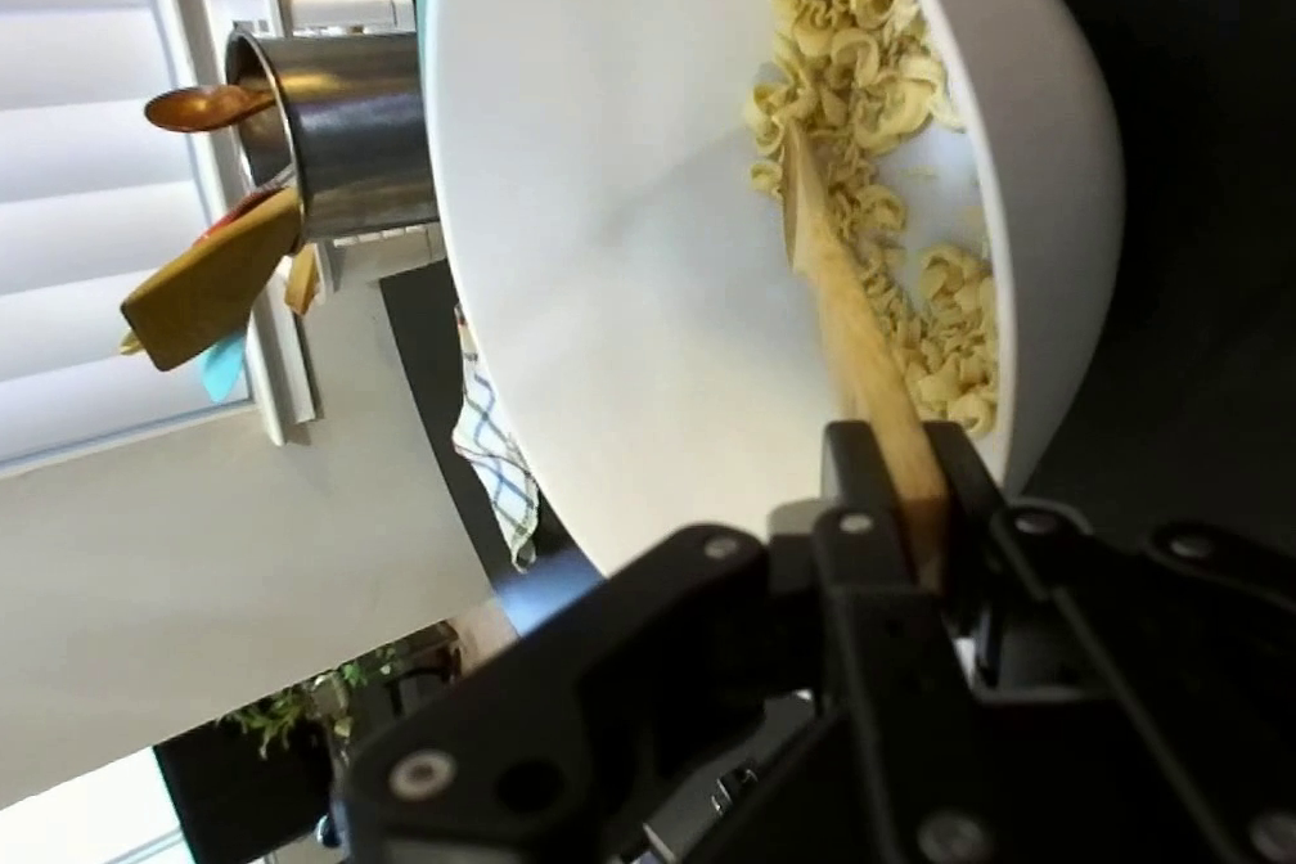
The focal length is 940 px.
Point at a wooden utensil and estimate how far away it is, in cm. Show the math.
Location: (185, 309)
Edges: (143, 345), (300, 216)
Size in the image = √((300 - 143)² + (345 - 216)²) = 203 px
True size ≈ 11.7 cm
Depth = focal length × true size / size in the image = 940 × 11.7 / 203 = 54.2 cm
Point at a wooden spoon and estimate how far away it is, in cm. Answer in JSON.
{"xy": [190, 109], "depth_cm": 61.7}
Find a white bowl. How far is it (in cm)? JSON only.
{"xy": [597, 39], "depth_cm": 39.3}
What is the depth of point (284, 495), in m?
1.076
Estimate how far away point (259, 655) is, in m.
1.114
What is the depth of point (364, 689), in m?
3.983
